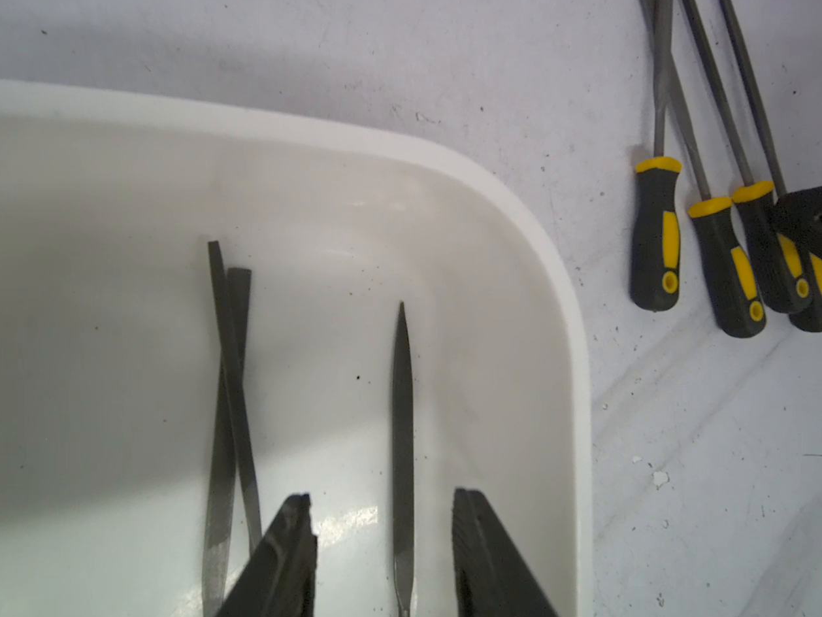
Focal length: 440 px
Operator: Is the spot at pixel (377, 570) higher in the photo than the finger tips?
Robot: no
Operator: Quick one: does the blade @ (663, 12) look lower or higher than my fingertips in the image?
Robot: higher
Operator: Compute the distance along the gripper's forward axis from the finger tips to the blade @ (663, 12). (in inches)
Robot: 6.8
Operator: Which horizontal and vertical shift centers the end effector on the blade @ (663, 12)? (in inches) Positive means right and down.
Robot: 5.4, -3.6
